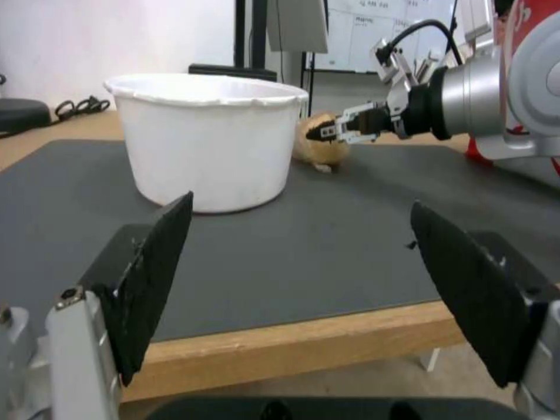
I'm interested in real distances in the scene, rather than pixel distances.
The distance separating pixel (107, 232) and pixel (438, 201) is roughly 41.1 centimetres.
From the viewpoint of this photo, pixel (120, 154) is 44.9 centimetres away.
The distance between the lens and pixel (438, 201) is 39.9 centimetres.
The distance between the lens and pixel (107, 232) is 27.2 centimetres.
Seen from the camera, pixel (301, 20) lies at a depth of 176.9 centimetres.
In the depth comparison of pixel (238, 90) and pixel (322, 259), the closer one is pixel (322, 259).
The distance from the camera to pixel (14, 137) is 48.6 centimetres.
